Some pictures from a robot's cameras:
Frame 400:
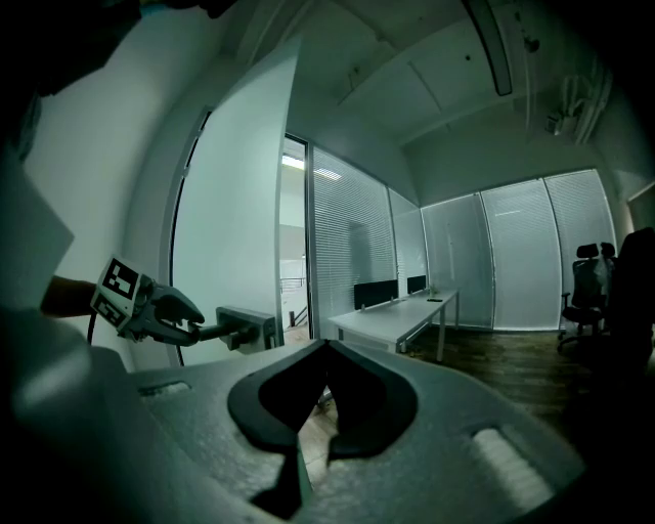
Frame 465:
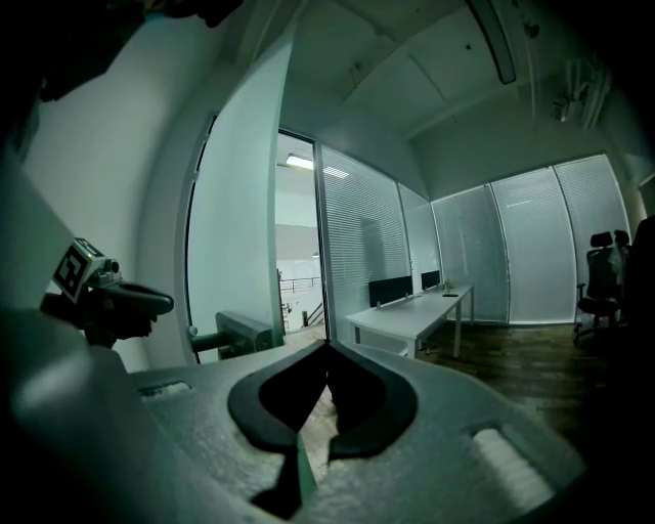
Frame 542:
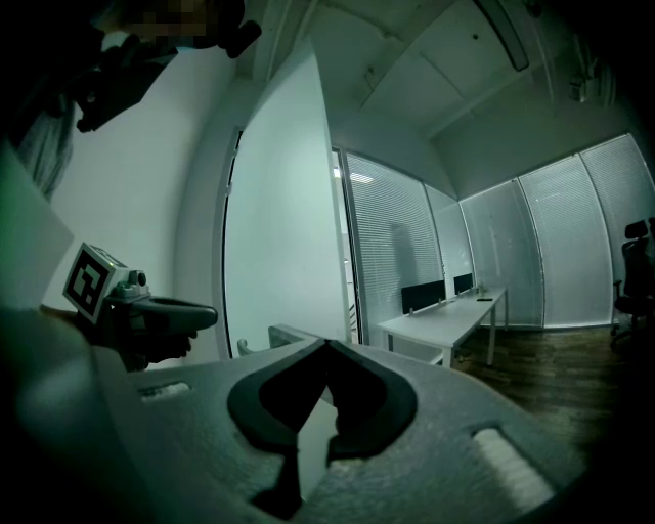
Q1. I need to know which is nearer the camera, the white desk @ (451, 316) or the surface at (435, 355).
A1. The white desk @ (451, 316), it seems.

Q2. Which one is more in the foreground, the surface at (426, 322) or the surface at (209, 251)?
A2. The surface at (209, 251) is nearer the lens.

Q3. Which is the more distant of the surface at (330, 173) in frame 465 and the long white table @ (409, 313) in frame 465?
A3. The more distant is the surface at (330, 173) in frame 465.

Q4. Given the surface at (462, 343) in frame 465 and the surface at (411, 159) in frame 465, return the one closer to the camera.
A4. The surface at (462, 343) in frame 465, by the look of it.

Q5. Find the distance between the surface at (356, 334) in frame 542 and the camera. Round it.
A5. Somewhere near 1.1m.

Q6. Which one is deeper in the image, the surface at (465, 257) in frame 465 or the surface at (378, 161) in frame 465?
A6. The surface at (465, 257) in frame 465 is the more distant one.

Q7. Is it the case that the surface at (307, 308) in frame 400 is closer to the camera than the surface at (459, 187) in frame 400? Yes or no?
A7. yes

